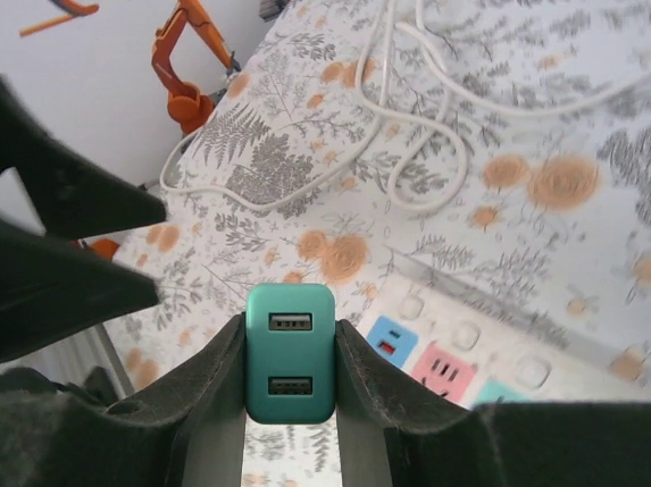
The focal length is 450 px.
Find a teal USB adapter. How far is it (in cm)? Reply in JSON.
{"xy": [289, 317], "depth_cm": 12.8}
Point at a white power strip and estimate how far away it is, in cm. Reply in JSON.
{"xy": [470, 358], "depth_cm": 26.3}
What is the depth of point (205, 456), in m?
0.07
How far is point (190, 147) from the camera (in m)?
0.65
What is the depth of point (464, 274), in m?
0.32
